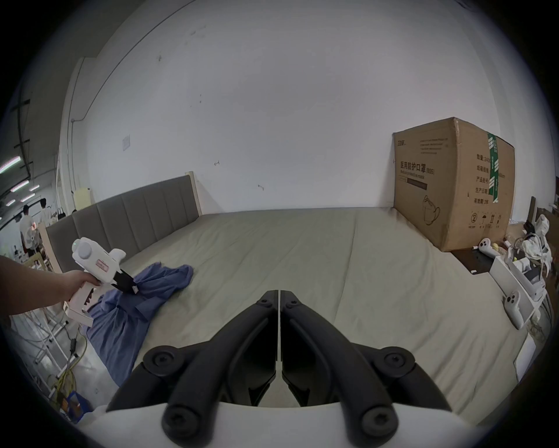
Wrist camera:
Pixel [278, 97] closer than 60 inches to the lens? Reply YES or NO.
YES
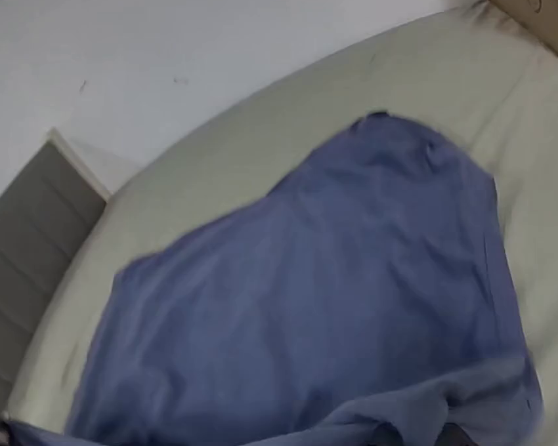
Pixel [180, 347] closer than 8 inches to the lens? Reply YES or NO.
NO
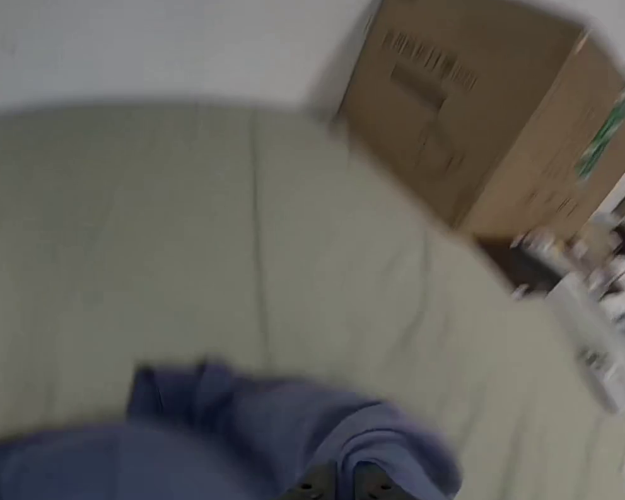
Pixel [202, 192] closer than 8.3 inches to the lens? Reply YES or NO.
NO
